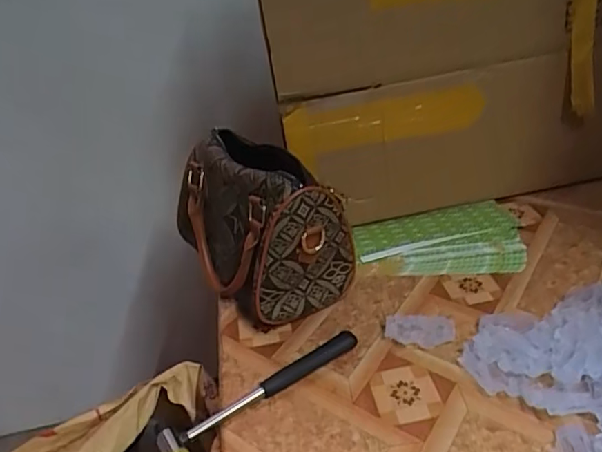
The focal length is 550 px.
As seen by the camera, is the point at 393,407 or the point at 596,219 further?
the point at 596,219

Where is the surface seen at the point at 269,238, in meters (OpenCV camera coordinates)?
(-0.032, 0.013, 0.568)

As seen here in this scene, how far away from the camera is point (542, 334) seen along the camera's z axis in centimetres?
51.5

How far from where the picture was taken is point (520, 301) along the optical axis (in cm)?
59.9

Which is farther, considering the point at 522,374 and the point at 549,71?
the point at 549,71

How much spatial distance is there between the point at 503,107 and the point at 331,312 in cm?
37.2

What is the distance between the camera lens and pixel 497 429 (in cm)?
45.9

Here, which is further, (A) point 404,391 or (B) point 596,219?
(B) point 596,219

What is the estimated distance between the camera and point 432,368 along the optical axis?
531mm

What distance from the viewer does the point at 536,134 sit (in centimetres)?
77.2

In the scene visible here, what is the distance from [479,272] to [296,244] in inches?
9.61

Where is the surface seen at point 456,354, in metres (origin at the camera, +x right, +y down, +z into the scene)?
(0.156, 0.128, 0.544)

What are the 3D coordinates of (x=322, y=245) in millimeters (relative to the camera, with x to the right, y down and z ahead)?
(23, 21, 590)

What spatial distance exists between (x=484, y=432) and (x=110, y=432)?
423mm

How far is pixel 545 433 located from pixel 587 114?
0.50 m

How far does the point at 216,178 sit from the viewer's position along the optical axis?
653 millimetres

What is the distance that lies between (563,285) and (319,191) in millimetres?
303

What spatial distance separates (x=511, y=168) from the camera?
2.645 feet

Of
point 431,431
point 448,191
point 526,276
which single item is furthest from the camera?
point 448,191

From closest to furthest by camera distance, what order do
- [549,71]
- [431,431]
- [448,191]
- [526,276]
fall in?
[431,431], [526,276], [549,71], [448,191]

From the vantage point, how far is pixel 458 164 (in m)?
0.80

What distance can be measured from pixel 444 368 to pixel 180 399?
32.8 centimetres

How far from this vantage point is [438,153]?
0.78 meters
